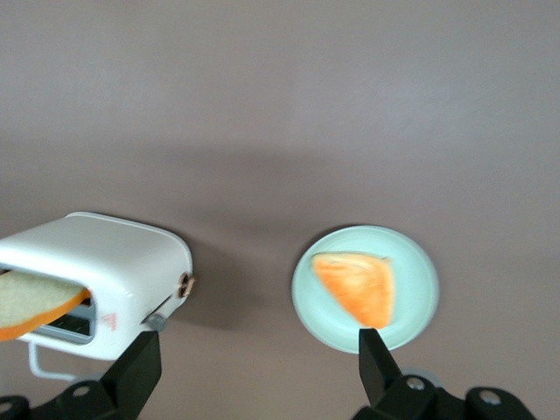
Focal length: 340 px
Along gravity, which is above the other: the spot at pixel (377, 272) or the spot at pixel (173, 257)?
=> the spot at pixel (173, 257)
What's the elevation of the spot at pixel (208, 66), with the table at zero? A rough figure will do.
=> 0 inches
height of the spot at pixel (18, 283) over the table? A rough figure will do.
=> 7 inches
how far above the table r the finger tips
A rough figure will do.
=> 14 inches
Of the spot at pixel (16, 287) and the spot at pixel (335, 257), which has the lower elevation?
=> the spot at pixel (335, 257)
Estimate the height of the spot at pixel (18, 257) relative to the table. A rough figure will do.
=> 6 inches
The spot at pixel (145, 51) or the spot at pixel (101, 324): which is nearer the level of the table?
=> the spot at pixel (145, 51)
